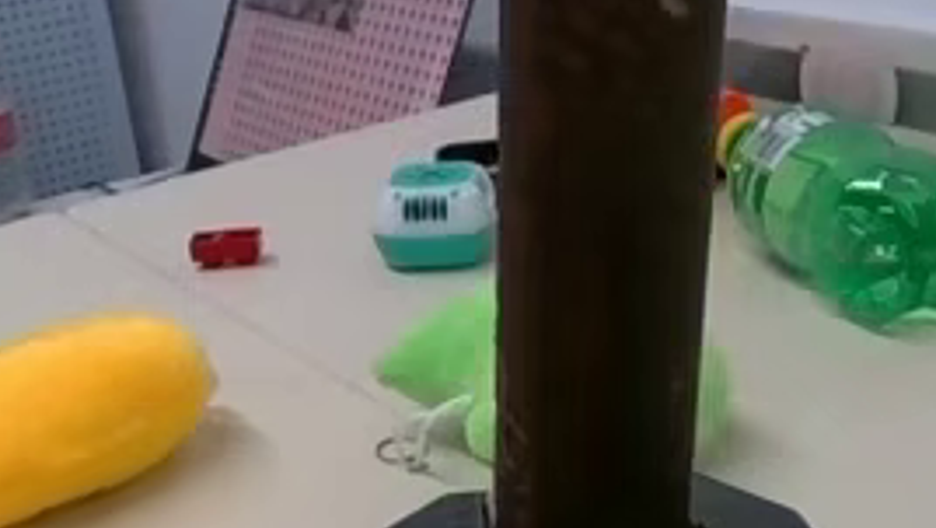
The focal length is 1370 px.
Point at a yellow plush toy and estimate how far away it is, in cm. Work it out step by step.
Location: (54, 417)
Endpoints: (12, 343), (69, 497)
Span in the image = sqrt((69 - 12)^2 + (497 - 343)^2) = 164 px
Real span ≈ 5.2 cm
Depth = focal length * real span / span in the image = 1370 * 5.2 / 164 = 43.4 cm
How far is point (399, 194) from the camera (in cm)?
60.7
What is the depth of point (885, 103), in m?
0.646
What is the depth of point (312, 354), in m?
0.534
